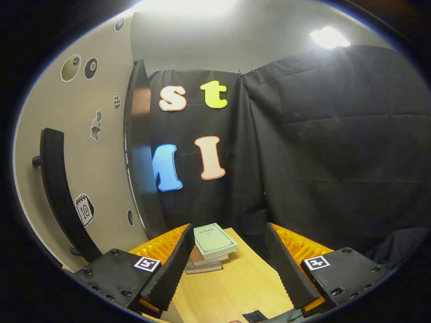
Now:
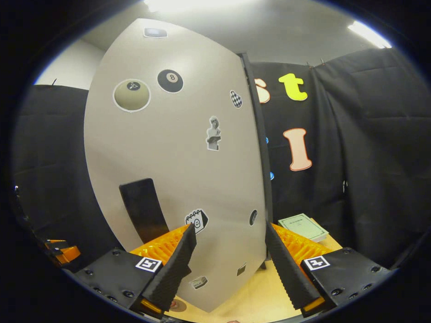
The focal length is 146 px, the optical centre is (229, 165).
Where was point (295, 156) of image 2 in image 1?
[207, 165]
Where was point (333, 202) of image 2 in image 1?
[255, 210]
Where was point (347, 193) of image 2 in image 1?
[266, 201]
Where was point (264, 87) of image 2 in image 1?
[182, 94]
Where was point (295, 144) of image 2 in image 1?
[207, 152]
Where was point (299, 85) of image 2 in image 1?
[220, 92]
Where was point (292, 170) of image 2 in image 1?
[203, 179]
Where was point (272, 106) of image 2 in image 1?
[187, 114]
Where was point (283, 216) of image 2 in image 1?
[197, 224]
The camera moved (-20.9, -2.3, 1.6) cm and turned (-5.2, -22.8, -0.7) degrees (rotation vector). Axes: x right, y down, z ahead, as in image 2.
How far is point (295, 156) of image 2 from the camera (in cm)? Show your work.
Same point in image 1: (207, 165)
Lens distortion: too large to triangulate
Depth by eye ≈ 89.0 cm
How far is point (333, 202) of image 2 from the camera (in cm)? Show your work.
Same point in image 1: (255, 210)
Lens distortion: too large to triangulate
Depth by eye ≈ 82.9 cm
